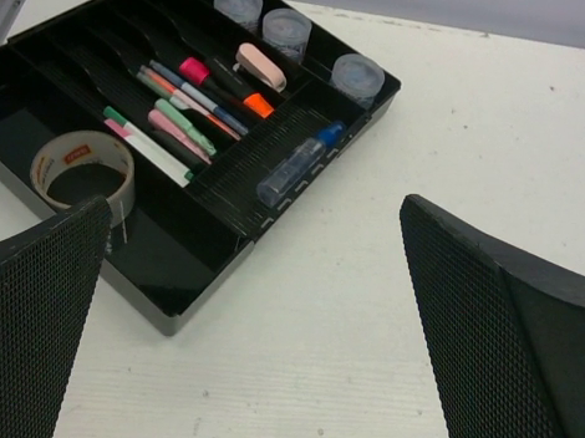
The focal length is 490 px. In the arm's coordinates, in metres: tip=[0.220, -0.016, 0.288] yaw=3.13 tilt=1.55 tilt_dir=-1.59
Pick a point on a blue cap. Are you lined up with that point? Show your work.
Blue cap: pixel (331, 135)
Spot straight below the gripper: (198, 422)
Gap right in the picture ≈ 0.115 m
Gap up in the picture ≈ 0.269 m
Picture right, in the arm's axes = (cos(yaw), sin(yaw)) = (cos(3.13), sin(3.13)) = (-1.000, 0.012)
Picture up, in the arm's axes = (-sin(yaw), cos(yaw)) = (-0.012, -1.000)
Move = gap right × picture right + gap up × picture up = 0.115 × (-1.000, 0.012) + 0.269 × (-0.012, -1.000) = (-0.118, -0.268) m
New position = tip + move = (0.220, -0.016) + (-0.118, -0.268) = (0.102, -0.284) m
Distance to move = √((-0.118)² + (-0.268)²) = 0.293 m
Lined up (within 0.02 m)? 0.293 ≥ 0.02, so no
